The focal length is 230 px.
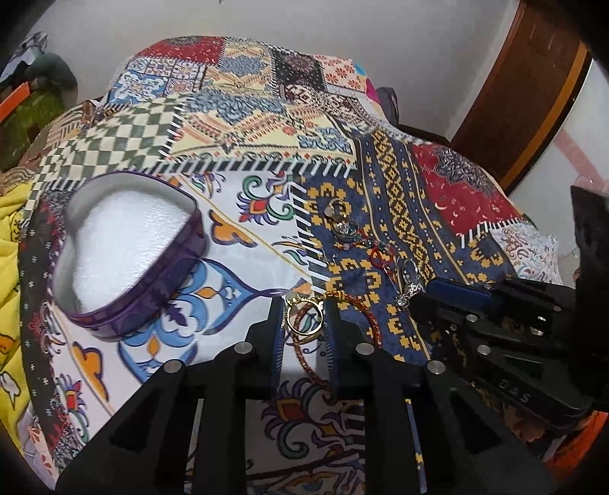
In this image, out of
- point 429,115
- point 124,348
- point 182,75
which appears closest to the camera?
point 124,348

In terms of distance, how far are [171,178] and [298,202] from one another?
10.6 cm

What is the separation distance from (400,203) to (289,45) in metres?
1.368

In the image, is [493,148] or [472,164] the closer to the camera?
[472,164]

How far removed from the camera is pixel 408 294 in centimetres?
16.0

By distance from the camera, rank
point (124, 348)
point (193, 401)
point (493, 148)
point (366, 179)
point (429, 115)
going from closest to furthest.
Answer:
1. point (193, 401)
2. point (124, 348)
3. point (366, 179)
4. point (493, 148)
5. point (429, 115)

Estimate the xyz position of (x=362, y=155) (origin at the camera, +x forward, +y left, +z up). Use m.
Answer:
(0.214, -0.056, 0.089)

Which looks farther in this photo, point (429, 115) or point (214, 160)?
point (429, 115)

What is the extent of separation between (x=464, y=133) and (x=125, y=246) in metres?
2.292

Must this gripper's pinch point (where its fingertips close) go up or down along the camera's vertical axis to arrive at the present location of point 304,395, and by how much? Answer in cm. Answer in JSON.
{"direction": "down", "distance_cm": 4.4}

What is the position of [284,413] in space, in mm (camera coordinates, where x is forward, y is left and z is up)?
(96, 11, -85)

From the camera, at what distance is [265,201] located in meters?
0.177

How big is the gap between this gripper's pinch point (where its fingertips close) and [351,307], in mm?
32

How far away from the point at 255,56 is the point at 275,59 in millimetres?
54

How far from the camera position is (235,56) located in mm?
457

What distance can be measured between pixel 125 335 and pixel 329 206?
176 millimetres

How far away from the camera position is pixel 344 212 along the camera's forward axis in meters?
0.196

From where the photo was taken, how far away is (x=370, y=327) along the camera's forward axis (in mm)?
137

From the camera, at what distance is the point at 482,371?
7.5cm

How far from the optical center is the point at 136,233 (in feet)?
0.361

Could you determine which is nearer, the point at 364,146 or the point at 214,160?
the point at 214,160

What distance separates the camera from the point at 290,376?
0.363 ft

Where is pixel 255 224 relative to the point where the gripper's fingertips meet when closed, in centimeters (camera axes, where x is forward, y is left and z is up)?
(3.4, 3.6, 5.0)

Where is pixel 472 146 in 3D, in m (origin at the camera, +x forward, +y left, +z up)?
(1.465, -1.399, 0.832)

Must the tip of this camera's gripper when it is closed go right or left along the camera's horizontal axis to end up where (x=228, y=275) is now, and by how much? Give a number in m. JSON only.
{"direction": "left", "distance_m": 0.046}

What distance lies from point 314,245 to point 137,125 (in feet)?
0.687

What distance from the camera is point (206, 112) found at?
192mm
